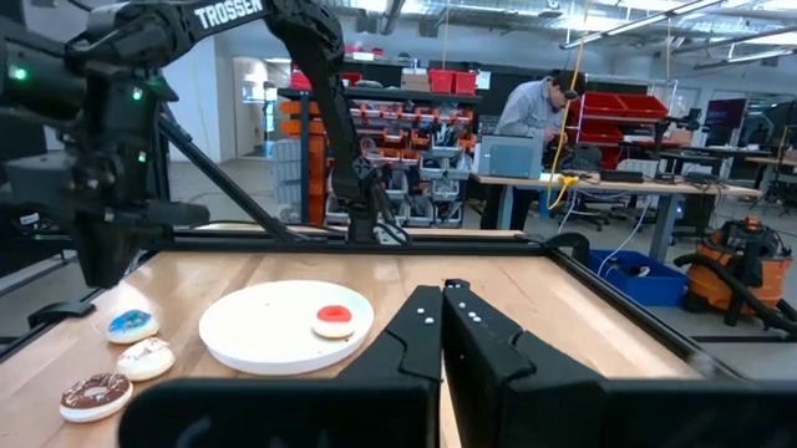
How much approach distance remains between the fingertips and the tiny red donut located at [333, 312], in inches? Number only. 12.2
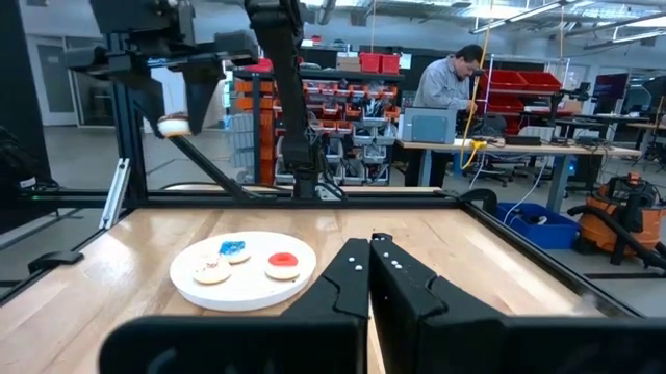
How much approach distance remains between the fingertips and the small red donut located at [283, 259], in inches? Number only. 12.1
